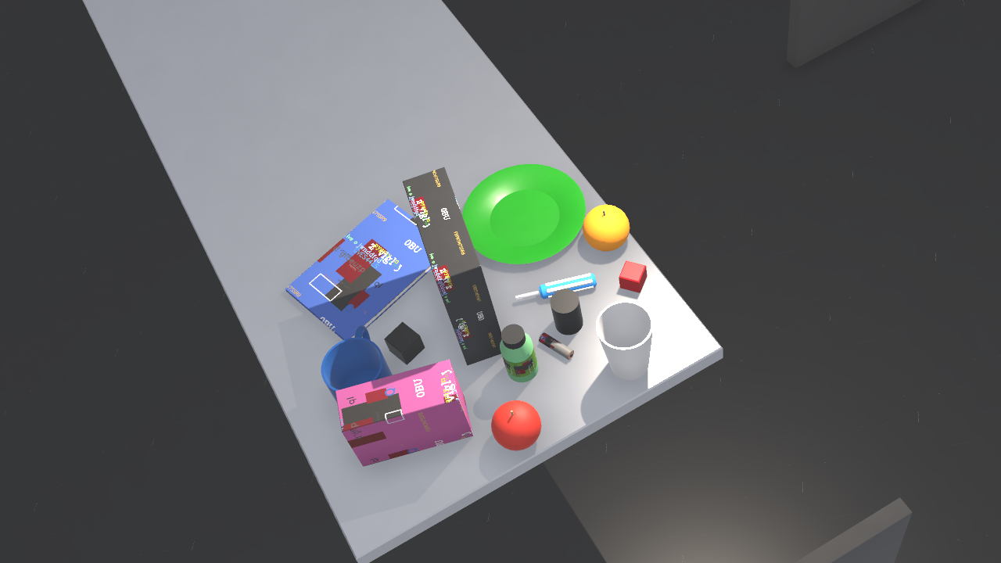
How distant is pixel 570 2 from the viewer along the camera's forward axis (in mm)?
3191

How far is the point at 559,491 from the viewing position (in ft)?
7.813

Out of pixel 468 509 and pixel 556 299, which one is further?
pixel 468 509

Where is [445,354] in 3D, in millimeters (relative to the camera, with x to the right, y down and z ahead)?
(-76, 100, 1557)

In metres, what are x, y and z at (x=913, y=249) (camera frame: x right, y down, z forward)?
(0.934, -0.072, 2.569)

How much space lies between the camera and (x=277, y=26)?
6.511ft

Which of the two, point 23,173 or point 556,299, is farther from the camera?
point 23,173

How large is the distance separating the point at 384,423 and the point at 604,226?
0.414 m

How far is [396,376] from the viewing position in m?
1.428

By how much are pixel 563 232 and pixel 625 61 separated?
151.9 cm

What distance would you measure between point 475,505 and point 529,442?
3.312ft

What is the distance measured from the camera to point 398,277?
1.630 meters

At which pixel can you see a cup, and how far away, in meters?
[624, 333], 1.489 meters

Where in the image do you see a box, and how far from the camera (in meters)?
[454,264], 1.380 meters

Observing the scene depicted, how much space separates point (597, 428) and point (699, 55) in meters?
1.759

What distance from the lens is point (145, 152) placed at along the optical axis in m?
3.130

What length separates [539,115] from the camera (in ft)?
9.760

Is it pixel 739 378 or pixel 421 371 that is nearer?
pixel 421 371

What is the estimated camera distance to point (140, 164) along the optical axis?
3109 millimetres
